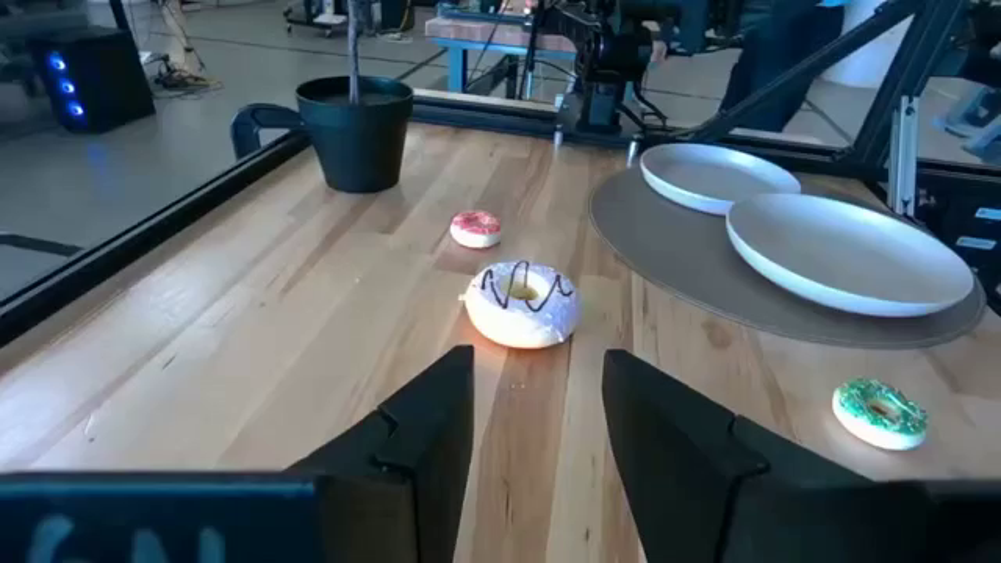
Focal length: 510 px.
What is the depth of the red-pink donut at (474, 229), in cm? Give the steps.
Real size ~ 4.7 cm
Edge pixels: (451, 229), (499, 229)
Apparent size = 499 - 451 = 48 px
Depth = focal length * real size / apparent size = 510 * 4.7 / 48 = 49.9 cm
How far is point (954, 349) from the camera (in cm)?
40.5
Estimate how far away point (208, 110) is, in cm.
356.0
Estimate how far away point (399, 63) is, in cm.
418.3
